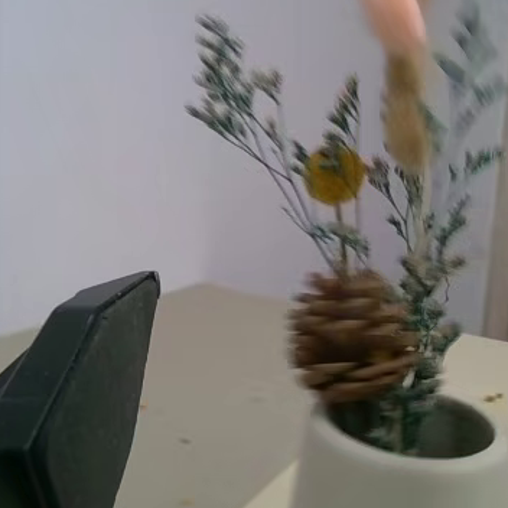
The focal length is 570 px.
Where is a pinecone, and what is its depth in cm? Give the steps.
Position in the image: (352, 344)
Endpoints: (293, 341), (409, 331)
Apparent span = √((409 − 293)² + (341 − 331)²) = 116 px
True span ≈ 3.4 cm
Depth = focal length × true span / apparent span = 570 × 3.4 / 116 = 16.7 cm
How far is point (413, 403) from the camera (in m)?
0.17
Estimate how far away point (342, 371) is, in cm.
16.0
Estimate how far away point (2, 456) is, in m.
0.06
